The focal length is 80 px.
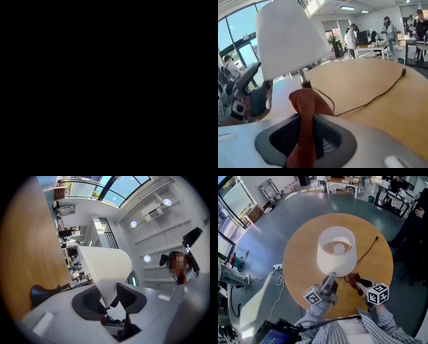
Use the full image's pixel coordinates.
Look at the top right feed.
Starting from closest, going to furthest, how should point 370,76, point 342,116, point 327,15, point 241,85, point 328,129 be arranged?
point 328,129 < point 241,85 < point 342,116 < point 370,76 < point 327,15

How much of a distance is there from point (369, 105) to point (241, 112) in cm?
36.0

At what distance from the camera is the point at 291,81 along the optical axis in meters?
0.657

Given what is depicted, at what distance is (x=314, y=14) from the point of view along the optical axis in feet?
8.400

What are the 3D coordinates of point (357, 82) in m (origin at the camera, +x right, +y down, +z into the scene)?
(0.174, -0.006, 0.375)

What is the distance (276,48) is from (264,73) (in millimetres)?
61

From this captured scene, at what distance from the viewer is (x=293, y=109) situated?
33.3cm

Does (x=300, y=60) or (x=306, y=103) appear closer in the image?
(x=306, y=103)

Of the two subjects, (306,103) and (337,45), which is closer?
(306,103)

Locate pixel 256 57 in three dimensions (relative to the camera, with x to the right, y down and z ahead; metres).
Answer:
(-3.041, -1.213, 2.553)

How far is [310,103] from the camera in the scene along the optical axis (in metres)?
0.103

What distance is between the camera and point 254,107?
0.133 m

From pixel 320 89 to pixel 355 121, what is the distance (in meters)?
0.251

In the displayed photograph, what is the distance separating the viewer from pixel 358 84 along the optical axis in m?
0.361

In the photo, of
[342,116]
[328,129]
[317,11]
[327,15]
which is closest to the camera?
[328,129]

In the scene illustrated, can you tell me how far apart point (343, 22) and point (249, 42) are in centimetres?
572.0

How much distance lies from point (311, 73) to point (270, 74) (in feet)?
1.828

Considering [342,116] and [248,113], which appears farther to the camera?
[342,116]

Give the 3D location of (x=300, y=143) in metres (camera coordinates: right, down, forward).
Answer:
(-0.028, 0.088, 0.092)

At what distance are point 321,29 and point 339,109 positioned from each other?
4602 millimetres

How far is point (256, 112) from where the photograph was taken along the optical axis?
5.23 inches

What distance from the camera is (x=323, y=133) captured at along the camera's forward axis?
3.02 inches

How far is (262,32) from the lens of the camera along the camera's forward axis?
0.111 metres
